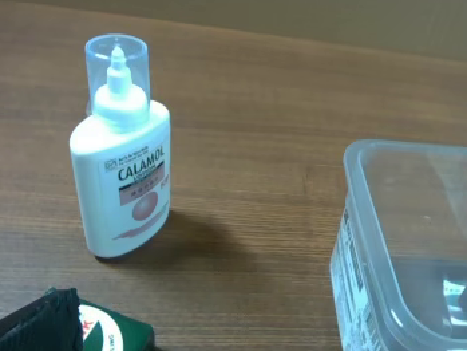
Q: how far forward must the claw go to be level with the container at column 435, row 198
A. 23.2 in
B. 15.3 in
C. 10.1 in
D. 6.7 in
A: D.
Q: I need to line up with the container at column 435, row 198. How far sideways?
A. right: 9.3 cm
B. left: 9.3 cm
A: A.
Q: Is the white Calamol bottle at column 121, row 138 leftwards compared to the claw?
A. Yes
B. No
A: A.
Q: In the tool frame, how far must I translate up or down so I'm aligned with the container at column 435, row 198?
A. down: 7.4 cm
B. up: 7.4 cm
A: A.
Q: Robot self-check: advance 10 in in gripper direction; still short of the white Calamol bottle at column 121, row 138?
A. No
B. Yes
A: A.
